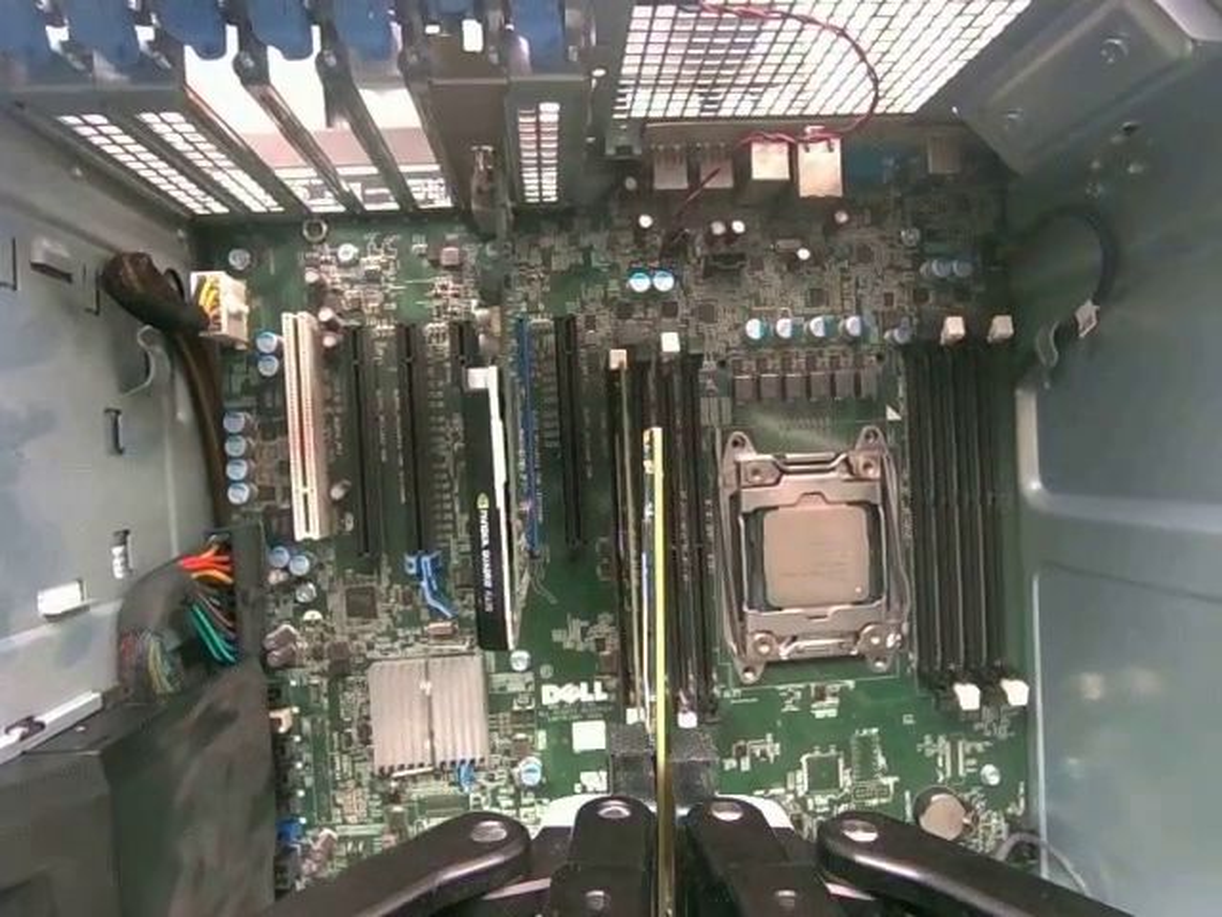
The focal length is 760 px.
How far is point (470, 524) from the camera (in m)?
0.234
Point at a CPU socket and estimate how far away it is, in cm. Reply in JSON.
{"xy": [808, 545], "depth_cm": 30.4}
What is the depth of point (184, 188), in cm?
25.3
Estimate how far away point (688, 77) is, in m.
0.236
